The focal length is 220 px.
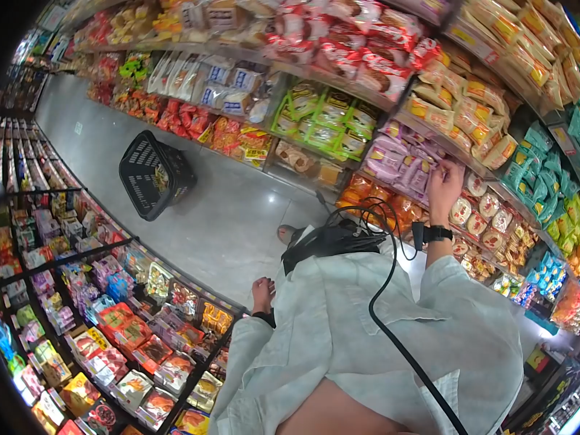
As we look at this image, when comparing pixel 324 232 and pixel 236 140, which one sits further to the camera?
pixel 236 140

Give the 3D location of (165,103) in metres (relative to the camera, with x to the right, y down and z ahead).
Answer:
(-0.620, -0.547, 0.853)

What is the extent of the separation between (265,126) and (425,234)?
0.518 metres

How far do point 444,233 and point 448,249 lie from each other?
0.128ft

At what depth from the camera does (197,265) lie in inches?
63.25

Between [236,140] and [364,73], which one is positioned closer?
[364,73]

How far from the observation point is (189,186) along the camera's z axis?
4.947 feet

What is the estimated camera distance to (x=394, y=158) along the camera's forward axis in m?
0.546

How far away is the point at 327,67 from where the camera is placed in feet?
1.208

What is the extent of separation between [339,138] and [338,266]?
0.345 metres

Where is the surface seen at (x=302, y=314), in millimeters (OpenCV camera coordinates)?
(17, 154, 330)

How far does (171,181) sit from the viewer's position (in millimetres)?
1128

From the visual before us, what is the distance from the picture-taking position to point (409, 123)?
15.77 inches

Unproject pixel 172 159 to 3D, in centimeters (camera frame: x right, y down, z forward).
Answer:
(-78.2, -37.8, 128.6)

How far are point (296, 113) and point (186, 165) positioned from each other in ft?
3.960

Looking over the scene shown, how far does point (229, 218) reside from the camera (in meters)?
1.542

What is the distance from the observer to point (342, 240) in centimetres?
48.9

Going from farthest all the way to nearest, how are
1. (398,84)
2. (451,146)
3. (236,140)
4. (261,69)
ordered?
(236,140)
(261,69)
(451,146)
(398,84)

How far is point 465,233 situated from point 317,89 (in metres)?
0.644

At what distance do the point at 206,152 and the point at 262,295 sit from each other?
4.009 ft

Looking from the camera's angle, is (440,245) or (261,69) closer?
(440,245)

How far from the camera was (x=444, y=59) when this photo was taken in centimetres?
26.8

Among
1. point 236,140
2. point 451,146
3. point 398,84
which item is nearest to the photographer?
point 398,84
